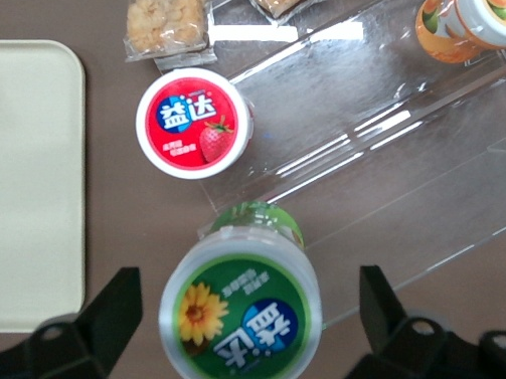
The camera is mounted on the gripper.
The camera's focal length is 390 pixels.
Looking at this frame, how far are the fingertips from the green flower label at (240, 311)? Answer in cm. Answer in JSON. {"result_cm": 3.0}
